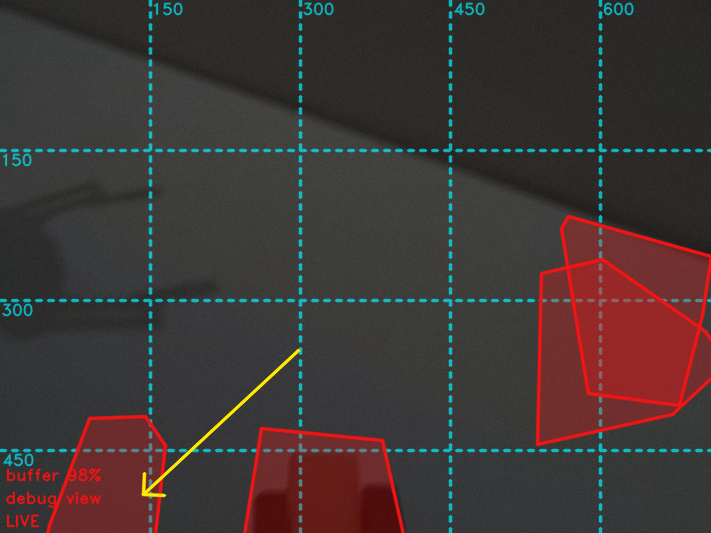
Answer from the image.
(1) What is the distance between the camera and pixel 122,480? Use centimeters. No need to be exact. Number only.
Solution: 22
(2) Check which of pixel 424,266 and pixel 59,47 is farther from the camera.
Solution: pixel 59,47
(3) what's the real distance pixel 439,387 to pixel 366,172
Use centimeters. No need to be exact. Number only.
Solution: 17
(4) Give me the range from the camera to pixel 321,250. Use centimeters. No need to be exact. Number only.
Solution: 33
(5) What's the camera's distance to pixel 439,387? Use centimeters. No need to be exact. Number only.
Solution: 27
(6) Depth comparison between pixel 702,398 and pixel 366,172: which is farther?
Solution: pixel 366,172
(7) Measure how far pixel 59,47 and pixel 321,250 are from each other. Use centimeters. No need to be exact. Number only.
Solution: 31
